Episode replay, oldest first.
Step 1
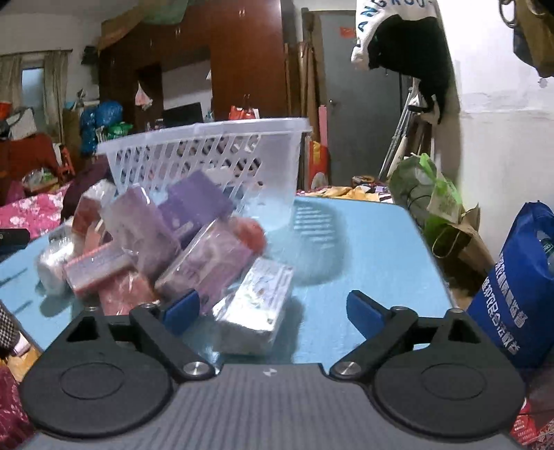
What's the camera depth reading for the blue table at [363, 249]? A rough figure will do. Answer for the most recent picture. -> Approx. 0.26 m
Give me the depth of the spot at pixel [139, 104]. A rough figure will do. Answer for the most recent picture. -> Approx. 2.55 m
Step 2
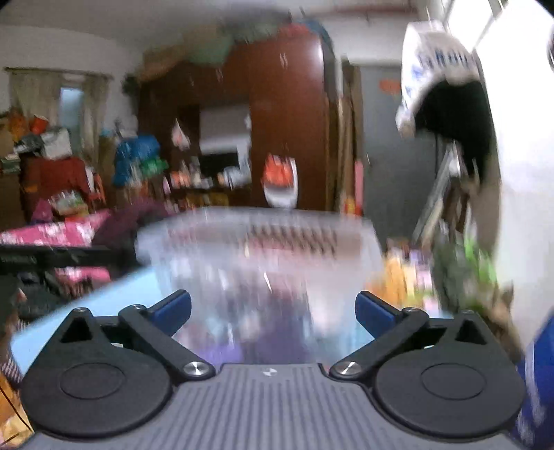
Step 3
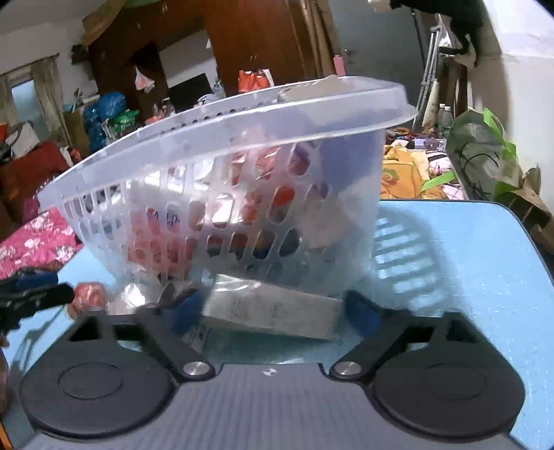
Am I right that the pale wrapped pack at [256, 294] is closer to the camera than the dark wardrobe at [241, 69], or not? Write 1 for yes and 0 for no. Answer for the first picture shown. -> 1
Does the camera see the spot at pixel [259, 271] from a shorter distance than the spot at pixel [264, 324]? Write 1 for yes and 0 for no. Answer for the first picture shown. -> 0
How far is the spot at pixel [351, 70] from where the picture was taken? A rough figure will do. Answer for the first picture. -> Approx. 2.07 m
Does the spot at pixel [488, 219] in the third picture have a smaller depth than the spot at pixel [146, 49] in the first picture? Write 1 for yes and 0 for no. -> 1
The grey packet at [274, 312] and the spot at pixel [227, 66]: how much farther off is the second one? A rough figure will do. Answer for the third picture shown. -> Approx. 1.84 m
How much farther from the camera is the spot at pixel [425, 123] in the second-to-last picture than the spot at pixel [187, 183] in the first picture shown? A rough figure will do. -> 0.68 m
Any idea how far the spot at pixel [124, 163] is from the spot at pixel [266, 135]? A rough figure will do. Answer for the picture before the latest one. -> Approx. 1.88 m
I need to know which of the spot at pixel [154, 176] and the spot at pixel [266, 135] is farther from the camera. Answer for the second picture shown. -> The spot at pixel [154, 176]
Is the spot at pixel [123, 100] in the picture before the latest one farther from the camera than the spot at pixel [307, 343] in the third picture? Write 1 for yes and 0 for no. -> 1
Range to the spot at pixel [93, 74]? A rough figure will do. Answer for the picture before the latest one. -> Approx. 2.50 m
